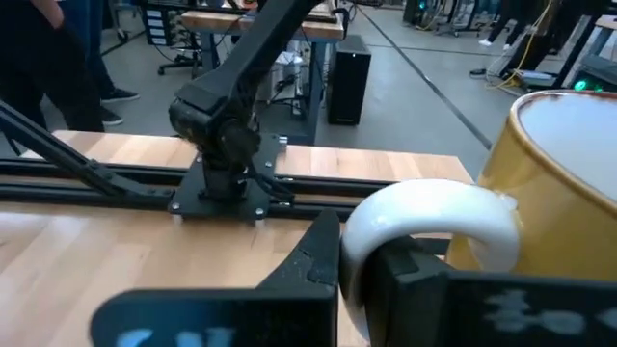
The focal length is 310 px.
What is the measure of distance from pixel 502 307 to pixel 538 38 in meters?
4.157

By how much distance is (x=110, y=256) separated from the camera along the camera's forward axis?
1.136ft

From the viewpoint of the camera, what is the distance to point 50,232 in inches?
14.47

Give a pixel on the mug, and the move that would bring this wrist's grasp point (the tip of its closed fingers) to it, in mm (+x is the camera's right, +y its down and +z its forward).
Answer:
[569,183], offset (55, -16, -32)

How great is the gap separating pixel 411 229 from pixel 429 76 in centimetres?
382.3

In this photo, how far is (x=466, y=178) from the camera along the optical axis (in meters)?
0.514

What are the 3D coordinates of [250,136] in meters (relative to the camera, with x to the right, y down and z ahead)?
(-0.069, -0.043, 0.369)

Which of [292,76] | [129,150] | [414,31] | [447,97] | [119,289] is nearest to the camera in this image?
[119,289]

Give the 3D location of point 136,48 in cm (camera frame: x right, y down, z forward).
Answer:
(-184.1, -133.3, 330.7)

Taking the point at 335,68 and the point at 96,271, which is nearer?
the point at 96,271

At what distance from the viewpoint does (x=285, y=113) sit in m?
2.153

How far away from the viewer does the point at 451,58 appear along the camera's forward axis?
161.36 inches

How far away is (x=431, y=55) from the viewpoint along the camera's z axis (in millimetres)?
4090

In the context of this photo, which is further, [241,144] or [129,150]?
[129,150]

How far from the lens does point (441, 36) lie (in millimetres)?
4725

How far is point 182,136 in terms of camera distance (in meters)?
0.359

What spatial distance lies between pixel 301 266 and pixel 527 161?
71 mm

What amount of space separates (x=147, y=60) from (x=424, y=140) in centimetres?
268.1
